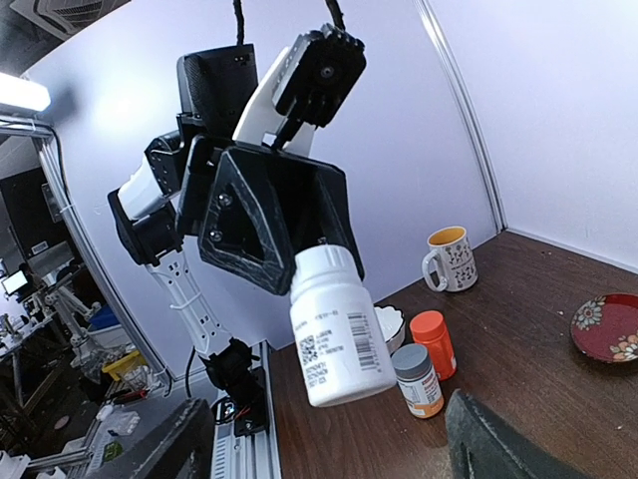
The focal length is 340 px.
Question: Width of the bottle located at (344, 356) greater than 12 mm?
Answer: yes

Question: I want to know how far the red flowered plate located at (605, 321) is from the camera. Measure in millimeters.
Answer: 392 mm

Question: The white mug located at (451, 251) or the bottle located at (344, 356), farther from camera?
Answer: the white mug

